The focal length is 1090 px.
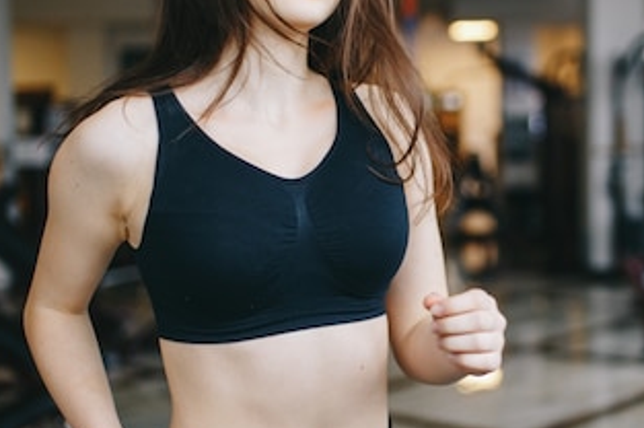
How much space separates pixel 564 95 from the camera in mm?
10336

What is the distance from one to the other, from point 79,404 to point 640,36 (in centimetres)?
936

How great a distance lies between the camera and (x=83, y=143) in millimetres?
1157

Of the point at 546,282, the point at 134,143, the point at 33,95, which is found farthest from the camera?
the point at 33,95

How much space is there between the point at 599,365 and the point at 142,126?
5205 mm

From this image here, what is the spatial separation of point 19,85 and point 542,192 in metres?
9.02

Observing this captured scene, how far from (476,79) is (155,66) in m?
14.9

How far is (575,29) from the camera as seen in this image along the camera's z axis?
55.5 ft

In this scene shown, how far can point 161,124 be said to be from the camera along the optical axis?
1.16 m

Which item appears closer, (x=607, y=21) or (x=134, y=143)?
(x=134, y=143)

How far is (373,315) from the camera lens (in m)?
1.25

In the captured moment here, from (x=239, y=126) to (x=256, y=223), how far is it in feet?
0.40

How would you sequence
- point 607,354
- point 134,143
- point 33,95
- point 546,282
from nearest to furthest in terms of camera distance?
1. point 134,143
2. point 607,354
3. point 546,282
4. point 33,95

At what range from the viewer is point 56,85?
17.3m

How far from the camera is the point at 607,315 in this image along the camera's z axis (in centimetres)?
767

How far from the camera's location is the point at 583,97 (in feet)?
33.7

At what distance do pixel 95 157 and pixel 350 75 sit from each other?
1.07 feet

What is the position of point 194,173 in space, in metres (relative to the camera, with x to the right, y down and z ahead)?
(-0.13, -0.04, 1.15)

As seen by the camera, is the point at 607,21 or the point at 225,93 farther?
the point at 607,21

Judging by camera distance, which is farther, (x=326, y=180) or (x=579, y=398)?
(x=579, y=398)

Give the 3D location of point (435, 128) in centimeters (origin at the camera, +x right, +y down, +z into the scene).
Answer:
(14, -11, 137)

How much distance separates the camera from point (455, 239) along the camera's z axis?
1310cm

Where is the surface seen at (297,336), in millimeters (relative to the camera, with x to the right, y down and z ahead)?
(-26, 132, 1188)
